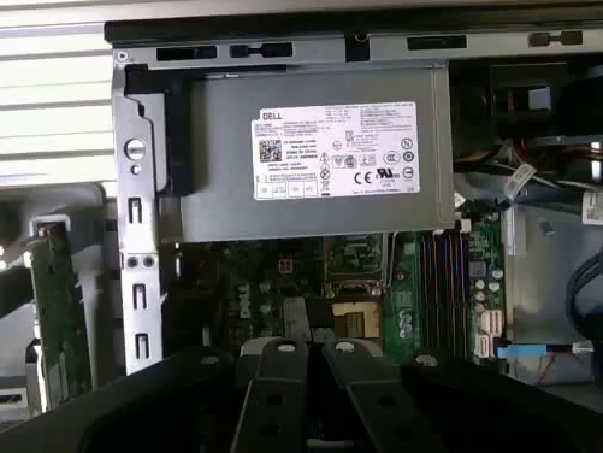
### What's the physical length of the power supply?
4.8 inches

### Judging by the image, how wide do you think the power supply is?
3.0 inches

